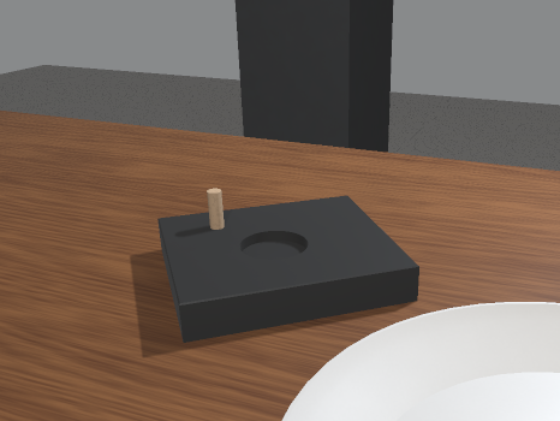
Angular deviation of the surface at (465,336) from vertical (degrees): 57
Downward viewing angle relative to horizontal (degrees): 22
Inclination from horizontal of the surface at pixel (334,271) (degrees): 0
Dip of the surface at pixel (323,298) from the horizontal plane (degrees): 90
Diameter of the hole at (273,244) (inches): 1.1
